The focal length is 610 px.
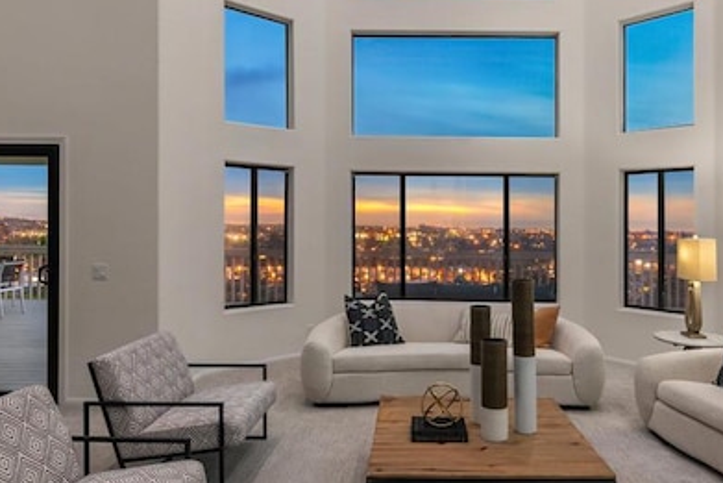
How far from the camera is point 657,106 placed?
20.3 ft

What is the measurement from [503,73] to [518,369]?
4694mm

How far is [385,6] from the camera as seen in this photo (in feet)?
23.0

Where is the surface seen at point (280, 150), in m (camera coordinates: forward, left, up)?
(6.87, 0.86, 1.01)

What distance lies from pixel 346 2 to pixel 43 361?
476cm

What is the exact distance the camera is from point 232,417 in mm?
3778

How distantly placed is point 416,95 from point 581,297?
3.08 meters

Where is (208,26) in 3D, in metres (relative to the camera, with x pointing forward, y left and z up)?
(6.22, 1.48, 2.13)

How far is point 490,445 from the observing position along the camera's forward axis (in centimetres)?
324

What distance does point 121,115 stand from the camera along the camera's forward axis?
5.63 m

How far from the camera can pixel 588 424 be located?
14.9 ft

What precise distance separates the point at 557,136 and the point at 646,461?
13.2 feet

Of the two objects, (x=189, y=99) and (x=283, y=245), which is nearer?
(x=189, y=99)

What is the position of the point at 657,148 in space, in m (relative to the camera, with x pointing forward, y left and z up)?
(6.01, -3.12, 0.98)

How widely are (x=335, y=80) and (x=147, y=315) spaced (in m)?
3.29

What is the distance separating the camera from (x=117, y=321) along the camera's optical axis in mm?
5715

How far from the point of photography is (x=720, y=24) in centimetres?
537

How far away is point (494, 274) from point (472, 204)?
89 cm

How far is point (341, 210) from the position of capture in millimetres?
7196

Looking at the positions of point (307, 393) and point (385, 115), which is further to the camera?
point (385, 115)
